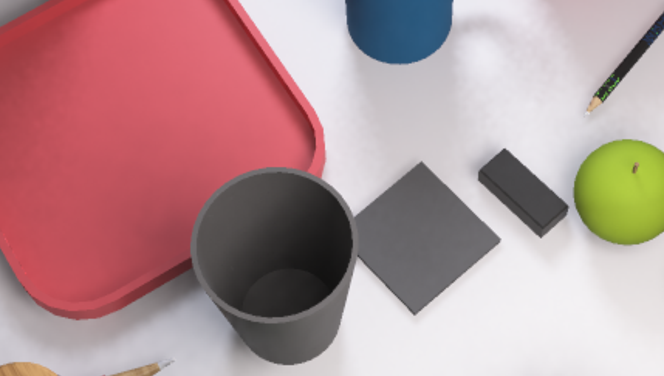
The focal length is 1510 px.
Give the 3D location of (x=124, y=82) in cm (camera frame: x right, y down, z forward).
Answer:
(-13.1, -6.6, 94.7)

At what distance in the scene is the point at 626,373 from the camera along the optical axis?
2.820 ft

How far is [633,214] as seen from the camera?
2.779ft

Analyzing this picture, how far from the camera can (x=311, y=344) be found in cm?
83.1

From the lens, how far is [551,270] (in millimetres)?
887

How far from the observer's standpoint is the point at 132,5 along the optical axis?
38.17 inches

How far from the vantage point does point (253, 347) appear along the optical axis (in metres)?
0.847

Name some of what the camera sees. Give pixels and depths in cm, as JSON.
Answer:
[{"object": "pencil", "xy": [638, 50], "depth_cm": 93.6}]

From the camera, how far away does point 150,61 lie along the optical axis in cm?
95.2

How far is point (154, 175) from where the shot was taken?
3.016 ft

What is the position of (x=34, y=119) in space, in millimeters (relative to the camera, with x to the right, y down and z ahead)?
(-186, -43, 939)
